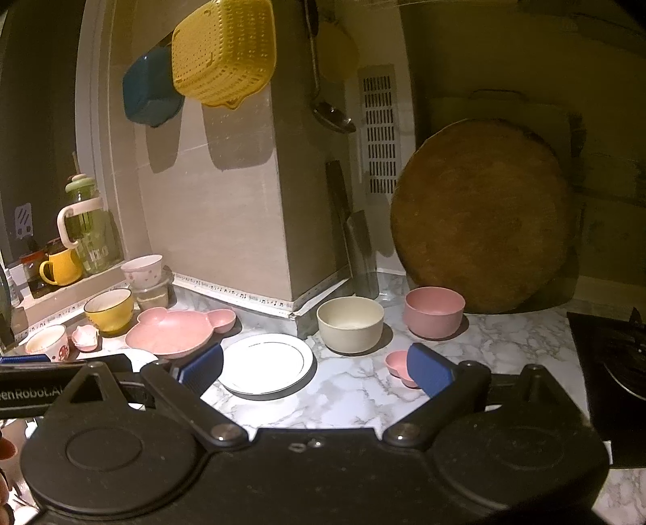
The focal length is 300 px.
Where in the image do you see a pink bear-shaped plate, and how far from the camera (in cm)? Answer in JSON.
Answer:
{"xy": [169, 331], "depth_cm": 58.3}

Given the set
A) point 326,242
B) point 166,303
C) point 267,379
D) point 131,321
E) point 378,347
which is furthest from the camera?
point 166,303

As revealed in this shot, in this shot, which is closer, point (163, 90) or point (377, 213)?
point (163, 90)

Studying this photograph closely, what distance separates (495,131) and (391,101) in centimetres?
21.8

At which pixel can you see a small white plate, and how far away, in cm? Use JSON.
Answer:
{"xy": [269, 365], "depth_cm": 46.8}

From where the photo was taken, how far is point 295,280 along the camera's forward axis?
51.5cm

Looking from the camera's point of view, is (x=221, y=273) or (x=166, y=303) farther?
(x=166, y=303)

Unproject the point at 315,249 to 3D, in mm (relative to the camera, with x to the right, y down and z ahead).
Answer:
(-3, -47, 549)

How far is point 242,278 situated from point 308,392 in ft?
0.851

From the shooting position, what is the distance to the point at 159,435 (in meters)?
0.050

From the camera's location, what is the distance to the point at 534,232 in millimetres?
454

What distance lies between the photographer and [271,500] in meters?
0.039

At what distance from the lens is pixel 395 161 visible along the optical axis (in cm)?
56.7

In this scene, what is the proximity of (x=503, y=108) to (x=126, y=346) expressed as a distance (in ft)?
3.110

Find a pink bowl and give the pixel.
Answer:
(433, 311)

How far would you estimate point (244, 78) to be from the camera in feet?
1.176

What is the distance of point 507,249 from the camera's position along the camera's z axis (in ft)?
1.595

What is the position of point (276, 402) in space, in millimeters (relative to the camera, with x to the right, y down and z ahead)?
(-57, 177, 392)

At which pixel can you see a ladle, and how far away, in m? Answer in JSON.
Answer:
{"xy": [327, 108], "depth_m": 0.473}

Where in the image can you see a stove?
(617, 355)

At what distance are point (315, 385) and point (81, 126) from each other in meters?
0.873

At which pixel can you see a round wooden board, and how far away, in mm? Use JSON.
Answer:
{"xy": [480, 217], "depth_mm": 482}

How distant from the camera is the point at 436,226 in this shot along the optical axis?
515 mm
